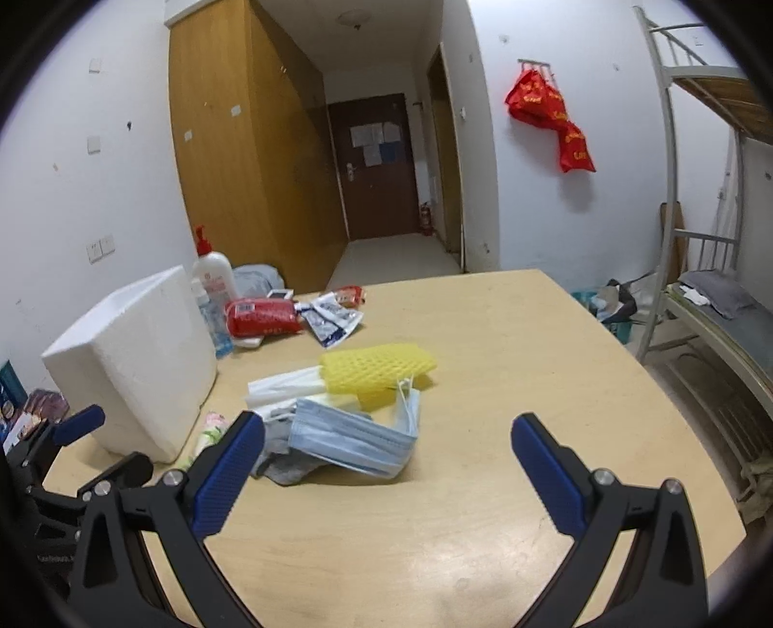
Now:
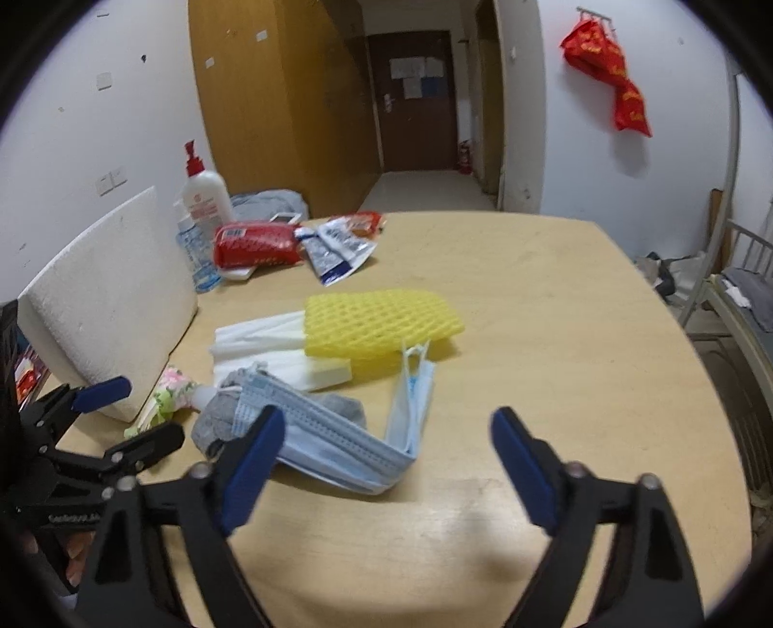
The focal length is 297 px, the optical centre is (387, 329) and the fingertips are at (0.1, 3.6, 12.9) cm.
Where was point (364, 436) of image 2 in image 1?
[383, 429]
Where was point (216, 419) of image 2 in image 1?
[270, 438]
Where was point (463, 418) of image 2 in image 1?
[445, 424]
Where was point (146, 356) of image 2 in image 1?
[185, 407]
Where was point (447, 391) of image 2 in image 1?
[431, 409]
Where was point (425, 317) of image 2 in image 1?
[408, 360]
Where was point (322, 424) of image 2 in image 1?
[354, 427]
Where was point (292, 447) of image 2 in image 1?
[334, 447]
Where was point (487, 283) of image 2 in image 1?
[452, 333]
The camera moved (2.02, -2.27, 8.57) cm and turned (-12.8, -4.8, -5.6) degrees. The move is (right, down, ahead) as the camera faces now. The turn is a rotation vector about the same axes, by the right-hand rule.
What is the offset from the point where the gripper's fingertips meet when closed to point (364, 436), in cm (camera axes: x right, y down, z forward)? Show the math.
Same point in image 1: (383, 429)
Lens distortion: small
Without the rotation = (383, 429) rotated by (12.8, 4.8, 5.6) degrees = (401, 360)
Parallax in y = 360 − 436 = -76 px
Pixels from centre = 360 − 329 = 31 px
Depth = (focal length × move down − pixels from centre × move ahead) ÷ parallax = (297 × (-2.27) − 31 × 8.57) ÷ (-76) = (-674.19 − 265.67) ÷ (-76) = -939.86 ÷ (-76) = 12.4 cm
Right of the camera ≈ -1.0 cm
Down from the camera ≈ 4.7 cm
Offset = (right, down, depth) − fingertips = (-1.0, 4.7, 12.4) − (0.1, 3.6, 12.9) = (-1.1, 1.1, -0.5) cm
Between the fingers? yes
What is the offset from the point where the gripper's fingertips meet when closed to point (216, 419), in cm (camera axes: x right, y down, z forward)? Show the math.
Same point in image 1: (270, 438)
Lens distortion: too large to triangulate
Depth ≈ 14.7 cm
Right of the camera ≈ -10.0 cm
Down from the camera ≈ 5.3 cm
Offset = (right, down, depth) − fingertips = (-10.0, 5.3, 14.7) − (0.1, 3.6, 12.9) = (-10.1, 1.7, 1.8) cm
Between the fingers? no
